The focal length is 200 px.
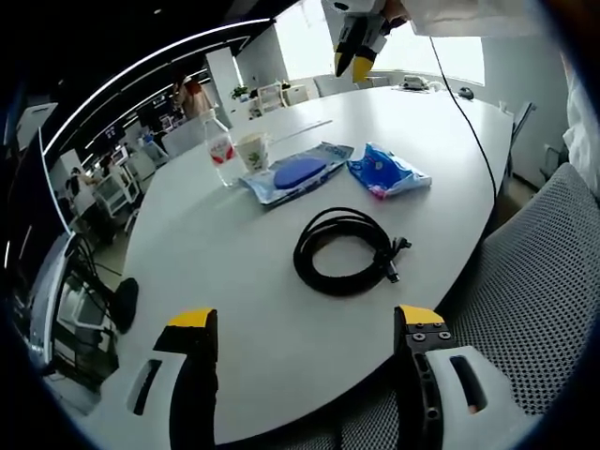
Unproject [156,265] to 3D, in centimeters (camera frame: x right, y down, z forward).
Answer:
(-26.9, 7.7, 27.6)

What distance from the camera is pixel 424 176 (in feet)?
0.859

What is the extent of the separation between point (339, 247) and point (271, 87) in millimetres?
3528

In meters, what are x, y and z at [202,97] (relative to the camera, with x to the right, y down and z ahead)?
(-1.383, -1.682, 2.011)

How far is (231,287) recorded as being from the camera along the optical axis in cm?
21.9

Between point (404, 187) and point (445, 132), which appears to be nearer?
point (404, 187)

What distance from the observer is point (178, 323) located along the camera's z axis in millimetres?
76

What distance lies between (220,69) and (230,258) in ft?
19.935

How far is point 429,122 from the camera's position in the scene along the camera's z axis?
1.666 ft

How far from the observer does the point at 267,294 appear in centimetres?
20.4

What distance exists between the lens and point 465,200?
23.4cm

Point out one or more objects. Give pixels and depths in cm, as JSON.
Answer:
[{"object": "round white table", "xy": [234, 309], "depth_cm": 19.6}]

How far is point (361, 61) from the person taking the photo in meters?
0.219

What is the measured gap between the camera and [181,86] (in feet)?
5.520

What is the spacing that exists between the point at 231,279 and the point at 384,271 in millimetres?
179

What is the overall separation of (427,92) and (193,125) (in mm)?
1650

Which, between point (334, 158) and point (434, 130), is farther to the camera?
point (434, 130)
